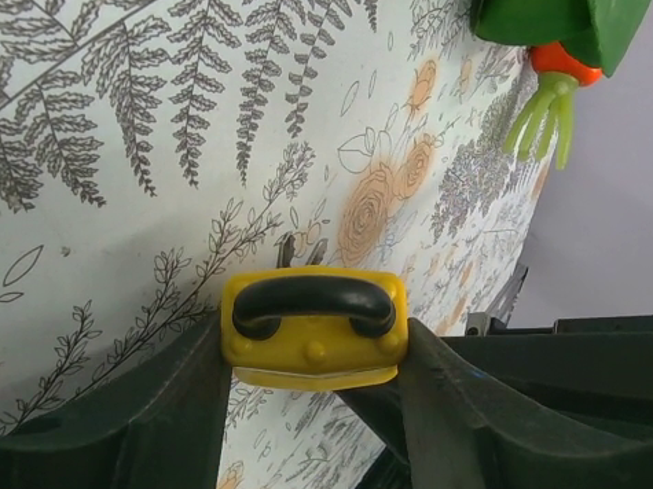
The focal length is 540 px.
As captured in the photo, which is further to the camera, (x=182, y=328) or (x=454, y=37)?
(x=454, y=37)

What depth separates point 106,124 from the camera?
0.330 feet

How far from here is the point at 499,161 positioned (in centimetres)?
36.4

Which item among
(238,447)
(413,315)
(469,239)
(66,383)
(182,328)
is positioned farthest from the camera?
(469,239)

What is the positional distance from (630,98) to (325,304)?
0.506 metres

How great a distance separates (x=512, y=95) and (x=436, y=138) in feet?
0.347

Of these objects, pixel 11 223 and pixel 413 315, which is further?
pixel 413 315

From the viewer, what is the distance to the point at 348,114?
0.569 ft

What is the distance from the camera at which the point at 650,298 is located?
571 mm

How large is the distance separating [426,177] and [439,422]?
7.05 inches

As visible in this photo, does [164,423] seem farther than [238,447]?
No

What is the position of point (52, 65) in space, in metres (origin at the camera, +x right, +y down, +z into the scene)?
(-0.045, -0.029, 0.088)

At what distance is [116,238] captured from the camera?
4.43 inches

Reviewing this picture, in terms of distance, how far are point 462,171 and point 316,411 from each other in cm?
15.2

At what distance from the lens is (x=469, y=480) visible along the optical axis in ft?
0.239

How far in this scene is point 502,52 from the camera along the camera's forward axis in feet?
0.921

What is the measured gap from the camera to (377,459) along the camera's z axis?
1.290 feet

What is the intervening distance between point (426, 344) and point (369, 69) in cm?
9.6

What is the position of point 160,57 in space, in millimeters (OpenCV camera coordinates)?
(-32, -36, 105)

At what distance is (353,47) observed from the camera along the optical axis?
162mm

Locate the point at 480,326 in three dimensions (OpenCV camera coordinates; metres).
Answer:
(0.066, 0.035, 0.232)

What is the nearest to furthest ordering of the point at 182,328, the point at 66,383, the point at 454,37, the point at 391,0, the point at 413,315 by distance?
1. the point at 66,383
2. the point at 182,328
3. the point at 391,0
4. the point at 454,37
5. the point at 413,315

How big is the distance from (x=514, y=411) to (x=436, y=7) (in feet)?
0.529
